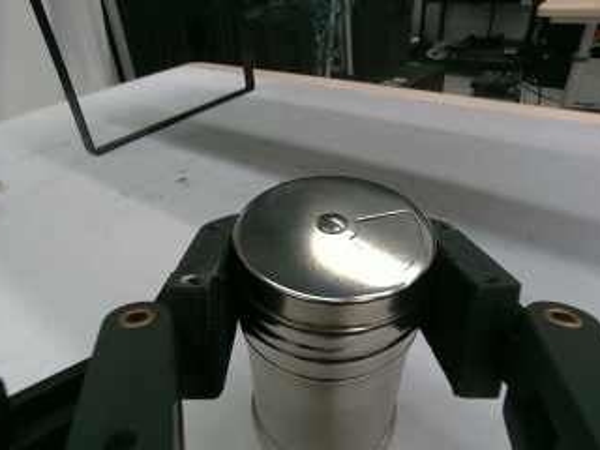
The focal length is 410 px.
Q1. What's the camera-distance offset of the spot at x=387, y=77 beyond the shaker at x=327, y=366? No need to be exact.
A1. The spot at x=387, y=77 is farther by 5 feet.

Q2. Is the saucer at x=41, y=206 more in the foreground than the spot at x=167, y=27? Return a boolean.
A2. This photo doesn't show any saucer.

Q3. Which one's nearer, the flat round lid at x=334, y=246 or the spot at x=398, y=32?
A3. The flat round lid at x=334, y=246 is nearer.

